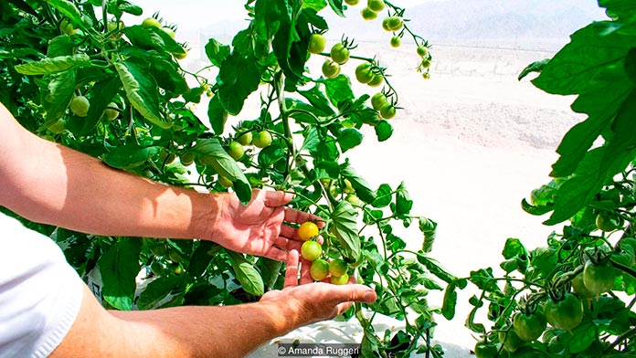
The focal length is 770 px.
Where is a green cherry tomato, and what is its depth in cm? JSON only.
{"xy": [564, 312], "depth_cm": 75.2}
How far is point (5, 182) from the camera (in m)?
0.989
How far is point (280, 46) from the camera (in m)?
0.923
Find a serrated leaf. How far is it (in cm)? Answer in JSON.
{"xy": [53, 65], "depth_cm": 92.8}
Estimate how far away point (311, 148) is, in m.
1.085
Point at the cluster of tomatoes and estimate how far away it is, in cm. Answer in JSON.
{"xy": [316, 254], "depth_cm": 105.4}
